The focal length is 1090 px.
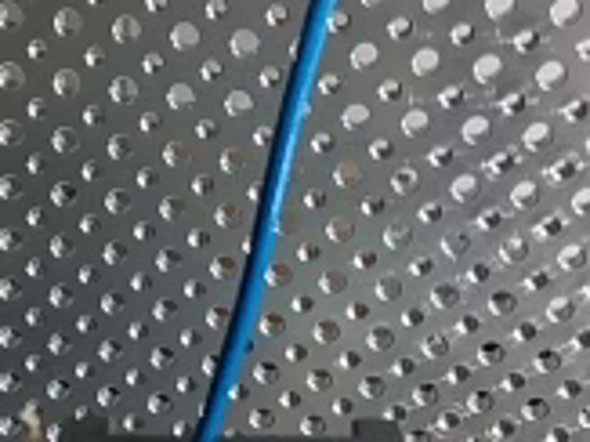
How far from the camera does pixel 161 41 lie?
37.1cm

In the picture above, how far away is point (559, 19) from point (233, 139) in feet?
0.366

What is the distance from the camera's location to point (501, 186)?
380 mm

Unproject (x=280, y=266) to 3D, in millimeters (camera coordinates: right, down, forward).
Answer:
(-5, 16, 398)

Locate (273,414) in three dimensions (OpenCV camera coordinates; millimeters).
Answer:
(-8, 74, 415)

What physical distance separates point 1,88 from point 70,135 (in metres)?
0.028

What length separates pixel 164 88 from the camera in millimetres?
377

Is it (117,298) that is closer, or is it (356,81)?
(356,81)

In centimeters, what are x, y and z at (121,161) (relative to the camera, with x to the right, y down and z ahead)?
(-6.1, -2.1, 38.6)

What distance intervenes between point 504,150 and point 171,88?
114 millimetres

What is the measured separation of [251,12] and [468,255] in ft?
0.369

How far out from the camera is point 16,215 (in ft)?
1.295

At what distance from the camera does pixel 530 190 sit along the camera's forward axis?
15.05 inches

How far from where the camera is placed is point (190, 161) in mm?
384

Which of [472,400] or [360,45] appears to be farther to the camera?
[472,400]

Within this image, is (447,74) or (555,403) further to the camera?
(555,403)

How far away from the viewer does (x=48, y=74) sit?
1.238ft

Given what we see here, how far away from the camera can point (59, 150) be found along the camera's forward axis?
1.268ft

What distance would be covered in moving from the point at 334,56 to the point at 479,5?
0.048 m

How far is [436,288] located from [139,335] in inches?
4.41

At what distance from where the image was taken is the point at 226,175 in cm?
38.5
